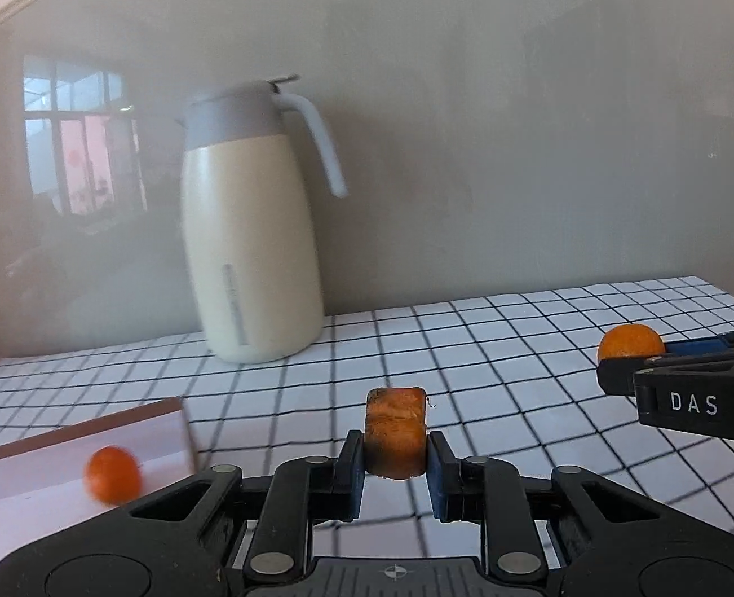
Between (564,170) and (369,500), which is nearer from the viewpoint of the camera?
(369,500)

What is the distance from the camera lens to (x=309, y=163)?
460mm

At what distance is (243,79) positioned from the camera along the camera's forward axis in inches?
16.87

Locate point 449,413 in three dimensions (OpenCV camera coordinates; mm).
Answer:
(62, 87, 306)

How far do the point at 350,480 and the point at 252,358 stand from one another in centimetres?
32.2

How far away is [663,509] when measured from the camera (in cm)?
6.1

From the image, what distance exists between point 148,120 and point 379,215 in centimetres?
31.2

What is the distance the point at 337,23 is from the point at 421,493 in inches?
18.85

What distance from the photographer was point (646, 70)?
43.7cm

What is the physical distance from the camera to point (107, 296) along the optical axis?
495mm

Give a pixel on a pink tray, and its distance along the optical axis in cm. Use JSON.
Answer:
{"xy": [46, 459], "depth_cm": 23.4}

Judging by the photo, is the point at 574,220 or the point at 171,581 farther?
the point at 574,220

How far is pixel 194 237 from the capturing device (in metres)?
0.376

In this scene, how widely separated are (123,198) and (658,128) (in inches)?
28.72

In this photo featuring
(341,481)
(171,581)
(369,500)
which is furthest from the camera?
(369,500)

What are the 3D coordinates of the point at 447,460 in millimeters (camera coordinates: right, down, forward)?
(21, 43, 105)

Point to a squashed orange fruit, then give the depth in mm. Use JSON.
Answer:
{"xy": [395, 433], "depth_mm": 137}

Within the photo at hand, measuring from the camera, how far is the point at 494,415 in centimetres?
29.6

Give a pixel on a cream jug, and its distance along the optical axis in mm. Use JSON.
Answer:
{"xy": [250, 233], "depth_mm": 370}

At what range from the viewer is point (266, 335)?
397 millimetres
